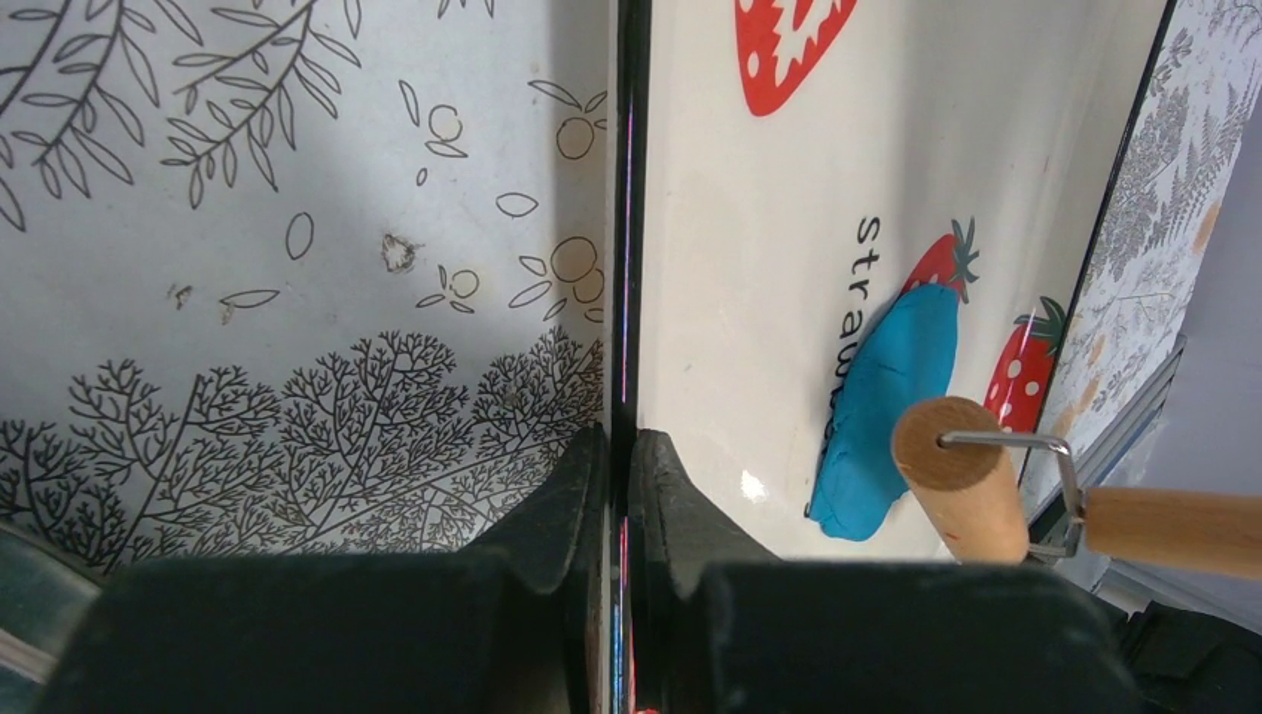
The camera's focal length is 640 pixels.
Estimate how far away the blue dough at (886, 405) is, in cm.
23.6
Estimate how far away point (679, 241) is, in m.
0.15
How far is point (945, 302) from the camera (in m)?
0.24
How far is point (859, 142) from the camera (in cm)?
17.6
